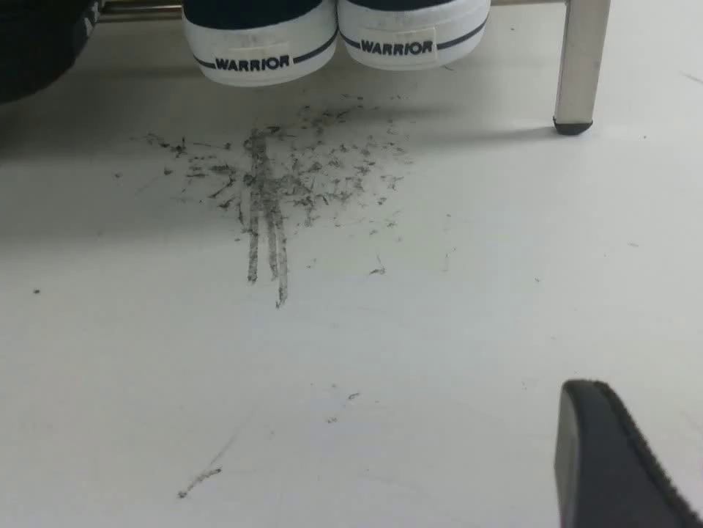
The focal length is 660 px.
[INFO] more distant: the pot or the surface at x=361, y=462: No pot in this image
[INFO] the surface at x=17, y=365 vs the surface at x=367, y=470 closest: The surface at x=367, y=470
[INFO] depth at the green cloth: Can't see any green cloth
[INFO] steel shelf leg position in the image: x=578, y=67
